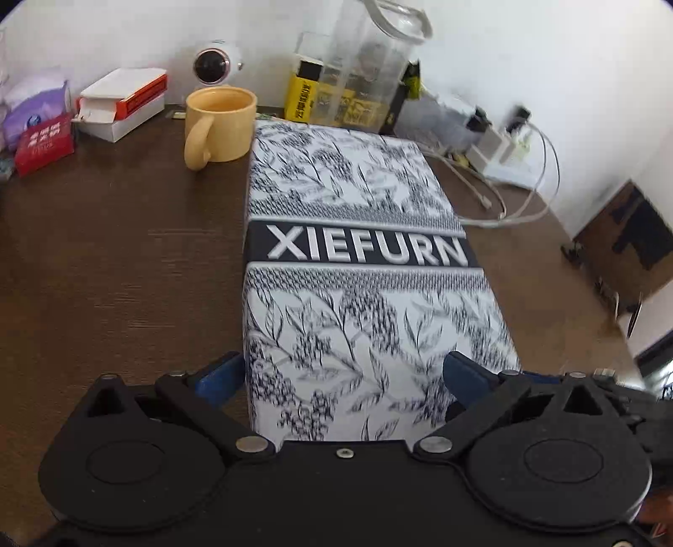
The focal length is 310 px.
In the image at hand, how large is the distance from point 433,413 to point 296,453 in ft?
0.29

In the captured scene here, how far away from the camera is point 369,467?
0.05m

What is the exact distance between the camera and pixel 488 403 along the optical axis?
0.239 feet

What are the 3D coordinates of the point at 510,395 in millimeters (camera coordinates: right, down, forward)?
(47, 32, 75)

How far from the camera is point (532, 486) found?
40 millimetres

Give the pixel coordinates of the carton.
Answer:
(305,95)

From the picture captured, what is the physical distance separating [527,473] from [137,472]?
3.00 inches

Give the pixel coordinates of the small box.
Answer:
(122, 101)

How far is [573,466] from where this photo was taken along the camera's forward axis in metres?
0.04

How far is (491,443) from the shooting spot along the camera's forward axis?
0.177 feet

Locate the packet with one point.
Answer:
(44, 143)

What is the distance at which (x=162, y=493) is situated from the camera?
0.04 m

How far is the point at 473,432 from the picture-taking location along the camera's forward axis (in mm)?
60

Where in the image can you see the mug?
[221,122]

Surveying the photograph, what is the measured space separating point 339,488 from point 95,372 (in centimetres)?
25.0

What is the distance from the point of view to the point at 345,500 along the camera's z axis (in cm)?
4.4

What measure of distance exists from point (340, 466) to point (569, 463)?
4.8cm

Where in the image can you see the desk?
(118, 253)

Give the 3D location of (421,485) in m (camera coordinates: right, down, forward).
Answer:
(0.014, 0.037, 0.047)

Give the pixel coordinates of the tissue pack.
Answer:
(36, 112)
